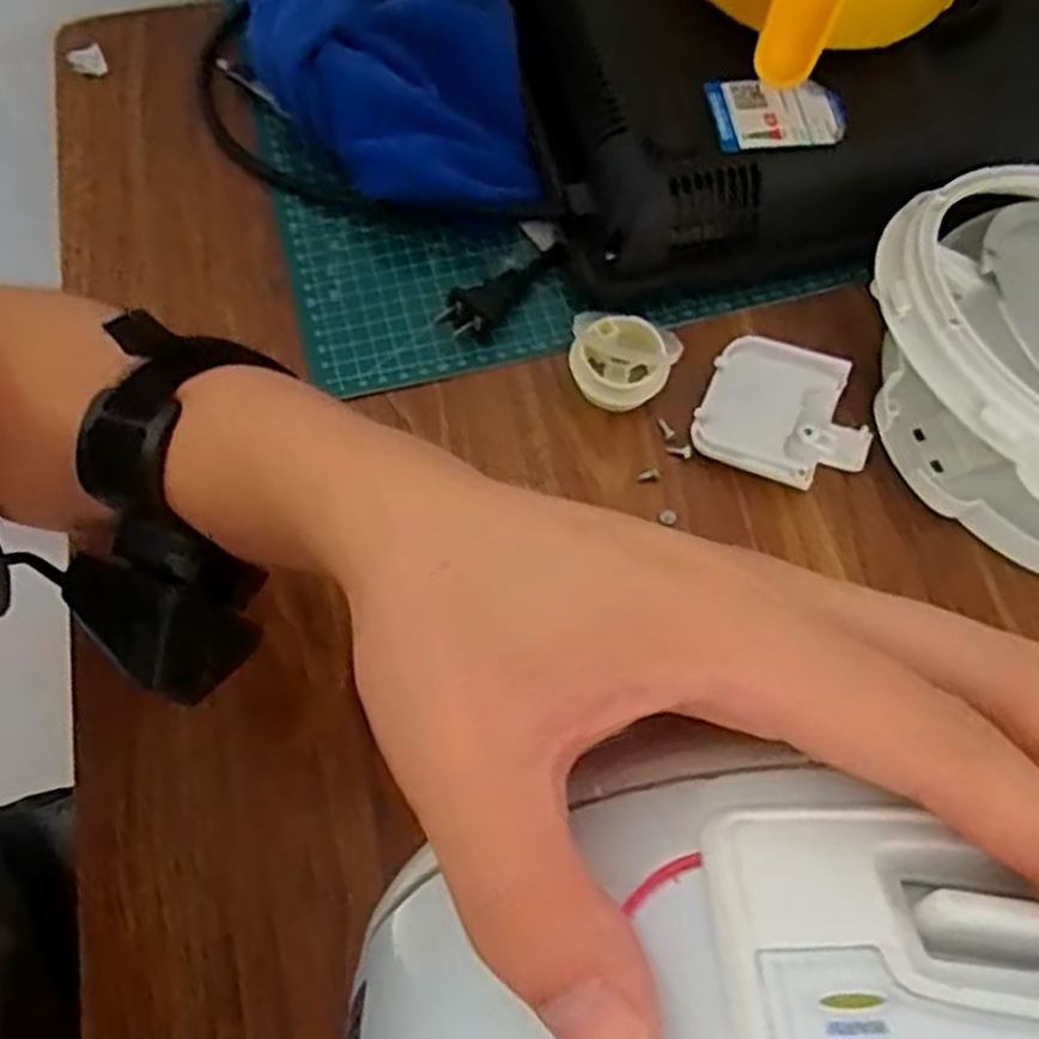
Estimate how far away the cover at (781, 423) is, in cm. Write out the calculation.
Opposite edges: (706, 387), (871, 443)
Physical size ≈ 8.4 cm
Apparent size = √((871 - 706)² + (443 - 387)²) = 174 px
Focal length ≈ 870 px
Depth = focal length · physical size / apparent size = 870 · 8.4 / 174 = 42.0 cm
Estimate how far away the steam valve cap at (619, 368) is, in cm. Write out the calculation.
Opposite edges: (568, 353), (682, 353)
Physical size ≈ 5.5 cm
Apparent size = 682 - 568 = 114 px
Depth = focal length · physical size / apparent size = 870 · 5.5 / 114 = 42.0 cm
